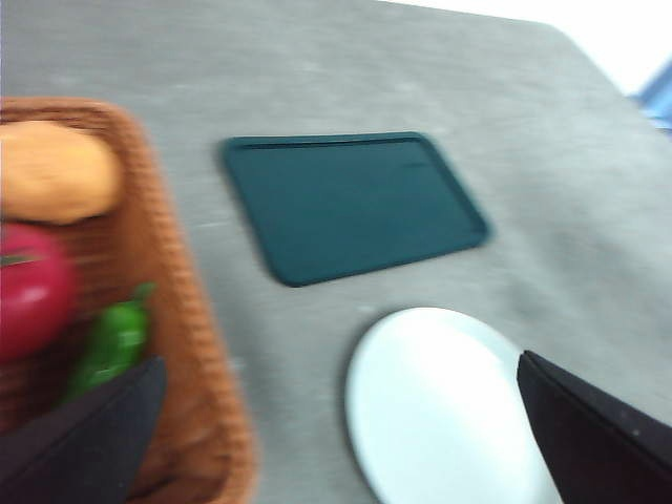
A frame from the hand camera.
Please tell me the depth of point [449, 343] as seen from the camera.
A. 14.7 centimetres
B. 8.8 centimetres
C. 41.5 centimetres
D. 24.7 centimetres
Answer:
C
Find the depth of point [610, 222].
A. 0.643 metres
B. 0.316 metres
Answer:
A
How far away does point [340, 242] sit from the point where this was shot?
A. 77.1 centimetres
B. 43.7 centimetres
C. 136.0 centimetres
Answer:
B
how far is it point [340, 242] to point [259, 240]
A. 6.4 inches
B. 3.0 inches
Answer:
B
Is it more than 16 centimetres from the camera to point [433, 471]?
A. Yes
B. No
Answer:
A
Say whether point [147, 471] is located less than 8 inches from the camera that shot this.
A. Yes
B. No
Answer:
B
